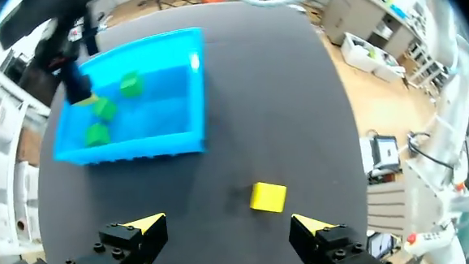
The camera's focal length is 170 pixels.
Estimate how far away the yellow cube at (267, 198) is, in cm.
18.9
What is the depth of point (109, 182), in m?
0.212
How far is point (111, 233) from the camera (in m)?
0.062
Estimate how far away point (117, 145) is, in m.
0.153
